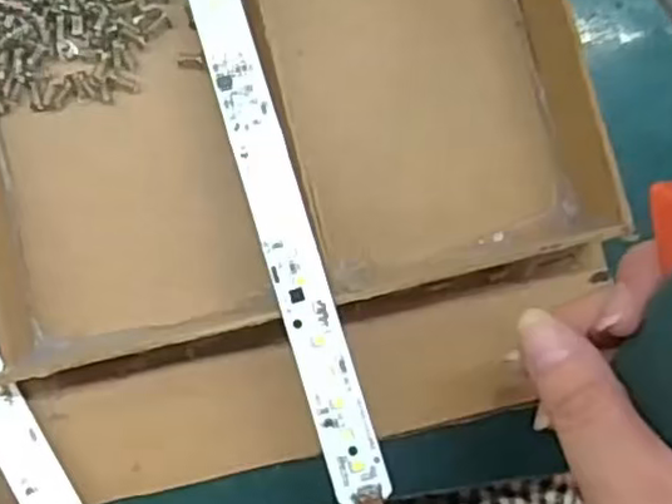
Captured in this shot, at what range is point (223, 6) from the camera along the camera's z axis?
0.877 feet

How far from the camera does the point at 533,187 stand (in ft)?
1.054

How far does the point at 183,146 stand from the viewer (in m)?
0.300

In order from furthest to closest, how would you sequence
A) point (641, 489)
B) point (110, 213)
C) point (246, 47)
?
point (110, 213) > point (246, 47) > point (641, 489)

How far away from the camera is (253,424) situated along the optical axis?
30.1 cm

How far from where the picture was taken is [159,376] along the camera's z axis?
0.961 ft

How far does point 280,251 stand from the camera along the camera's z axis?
263 millimetres

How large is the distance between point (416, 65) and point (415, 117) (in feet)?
0.067

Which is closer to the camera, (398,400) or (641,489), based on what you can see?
(641,489)

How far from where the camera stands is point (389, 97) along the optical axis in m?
0.314

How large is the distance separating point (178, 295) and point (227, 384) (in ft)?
0.125

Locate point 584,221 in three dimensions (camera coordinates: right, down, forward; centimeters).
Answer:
(9.2, -1.3, 31.8)

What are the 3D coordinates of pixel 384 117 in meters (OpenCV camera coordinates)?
(0.018, -0.053, 0.313)

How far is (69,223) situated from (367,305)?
0.387 feet

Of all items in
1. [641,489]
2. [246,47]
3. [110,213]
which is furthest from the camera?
[110,213]

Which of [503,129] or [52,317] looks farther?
[503,129]

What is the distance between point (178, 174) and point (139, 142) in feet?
0.065

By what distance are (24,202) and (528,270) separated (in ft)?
0.635

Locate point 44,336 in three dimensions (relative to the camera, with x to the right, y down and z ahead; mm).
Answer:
(-108, 32, 283)

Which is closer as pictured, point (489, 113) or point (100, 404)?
point (100, 404)

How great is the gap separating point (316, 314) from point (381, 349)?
5.7cm

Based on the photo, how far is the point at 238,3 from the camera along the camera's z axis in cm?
26.9

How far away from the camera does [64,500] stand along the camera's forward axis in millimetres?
271
